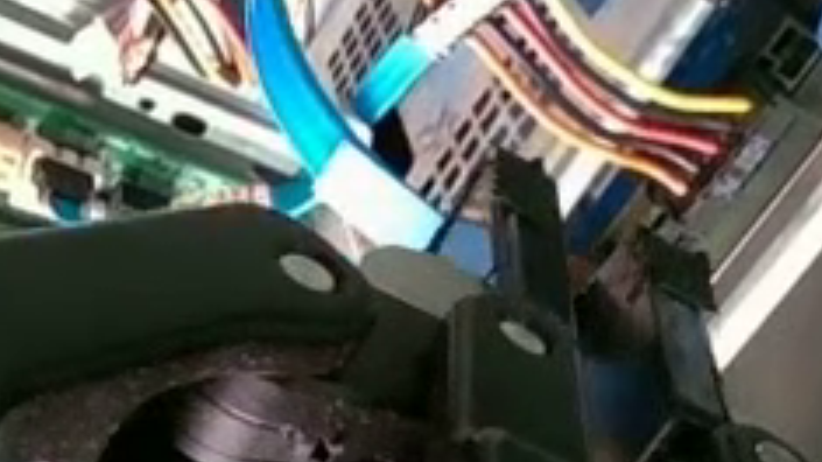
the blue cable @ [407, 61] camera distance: 10.8 inches
